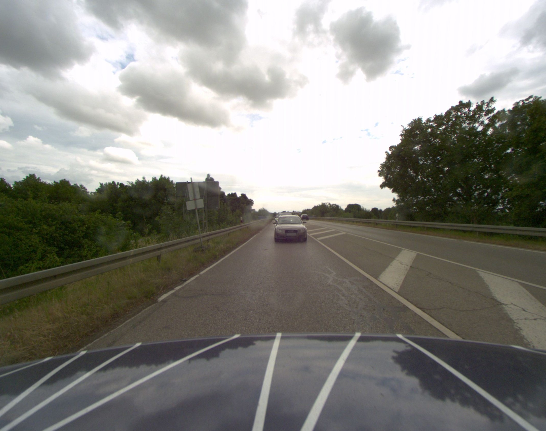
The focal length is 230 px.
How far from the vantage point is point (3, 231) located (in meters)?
11.8

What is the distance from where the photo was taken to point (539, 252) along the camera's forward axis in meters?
7.85

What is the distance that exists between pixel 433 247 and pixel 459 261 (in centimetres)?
273

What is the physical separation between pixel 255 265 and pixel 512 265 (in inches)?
291

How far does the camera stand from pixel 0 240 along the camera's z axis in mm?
11732

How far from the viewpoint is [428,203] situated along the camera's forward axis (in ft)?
64.4

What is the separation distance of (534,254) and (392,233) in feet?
28.4

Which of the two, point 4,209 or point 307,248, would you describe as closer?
point 307,248

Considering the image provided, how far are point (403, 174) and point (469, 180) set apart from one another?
5657 mm

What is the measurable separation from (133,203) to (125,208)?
1.19 metres

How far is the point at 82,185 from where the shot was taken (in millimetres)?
45974

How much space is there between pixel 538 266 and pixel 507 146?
13.7 m

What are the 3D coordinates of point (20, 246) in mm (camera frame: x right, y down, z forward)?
(-12401, 1520, 11862)

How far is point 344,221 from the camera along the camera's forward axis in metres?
34.8

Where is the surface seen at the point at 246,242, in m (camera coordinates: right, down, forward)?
(-1.49, 1.58, 13.49)

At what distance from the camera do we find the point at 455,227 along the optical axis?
40.7ft

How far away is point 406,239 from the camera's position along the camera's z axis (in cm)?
1274

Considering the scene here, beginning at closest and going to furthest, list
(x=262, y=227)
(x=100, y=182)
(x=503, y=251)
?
(x=503, y=251) < (x=262, y=227) < (x=100, y=182)

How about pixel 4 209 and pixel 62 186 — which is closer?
pixel 4 209

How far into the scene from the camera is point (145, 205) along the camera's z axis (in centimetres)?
3685

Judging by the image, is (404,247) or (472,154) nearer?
(404,247)

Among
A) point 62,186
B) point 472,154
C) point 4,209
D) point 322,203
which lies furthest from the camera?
point 322,203

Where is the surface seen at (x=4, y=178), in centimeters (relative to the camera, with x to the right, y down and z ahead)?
(-4507, -617, 4075)
